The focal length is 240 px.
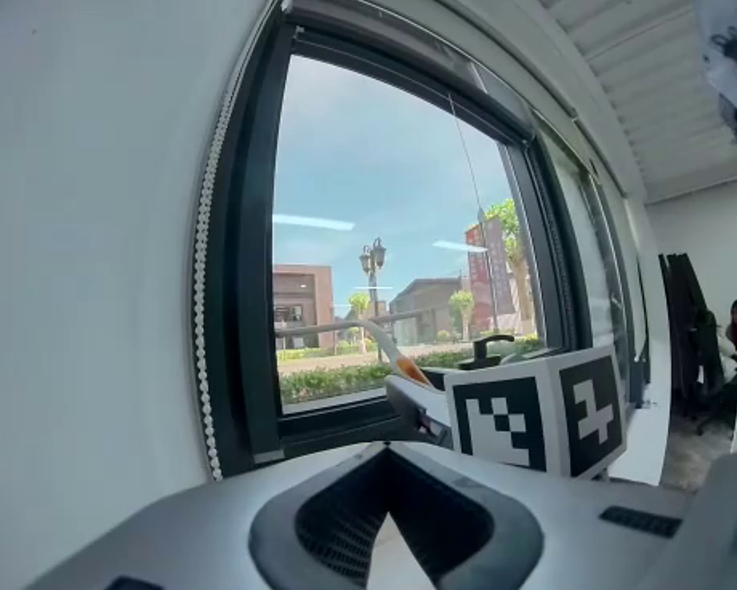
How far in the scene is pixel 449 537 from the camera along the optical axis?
0.05 m

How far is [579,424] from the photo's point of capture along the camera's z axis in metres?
0.07

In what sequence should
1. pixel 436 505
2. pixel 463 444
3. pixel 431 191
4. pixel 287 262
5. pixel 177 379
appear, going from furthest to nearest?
pixel 431 191, pixel 287 262, pixel 177 379, pixel 463 444, pixel 436 505

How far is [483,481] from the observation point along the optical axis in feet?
0.19

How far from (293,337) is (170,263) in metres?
0.20

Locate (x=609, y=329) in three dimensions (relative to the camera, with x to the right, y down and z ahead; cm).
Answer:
(207.0, 23.3, 151.5)

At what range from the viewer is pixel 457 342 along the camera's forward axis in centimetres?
49.9

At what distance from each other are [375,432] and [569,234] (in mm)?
821

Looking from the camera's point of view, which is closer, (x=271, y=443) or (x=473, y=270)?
(x=271, y=443)

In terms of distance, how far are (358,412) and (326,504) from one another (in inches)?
9.67

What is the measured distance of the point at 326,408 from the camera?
0.941ft

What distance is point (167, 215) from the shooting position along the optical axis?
0.610ft

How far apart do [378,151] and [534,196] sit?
562 millimetres

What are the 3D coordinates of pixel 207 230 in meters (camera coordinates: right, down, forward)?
(-0.155, -0.066, 0.212)

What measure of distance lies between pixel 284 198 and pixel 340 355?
0.891 ft

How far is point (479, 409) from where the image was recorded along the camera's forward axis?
105 mm

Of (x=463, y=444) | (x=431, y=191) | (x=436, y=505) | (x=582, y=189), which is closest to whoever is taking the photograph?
(x=436, y=505)

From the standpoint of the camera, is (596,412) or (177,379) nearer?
(596,412)

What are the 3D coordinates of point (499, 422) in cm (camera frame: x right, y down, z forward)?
(6.1, 5.9, 9.4)

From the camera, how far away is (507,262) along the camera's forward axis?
645 millimetres

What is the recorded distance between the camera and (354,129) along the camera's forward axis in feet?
1.60

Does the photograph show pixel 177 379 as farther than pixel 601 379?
Yes

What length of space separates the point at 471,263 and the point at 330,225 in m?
0.36
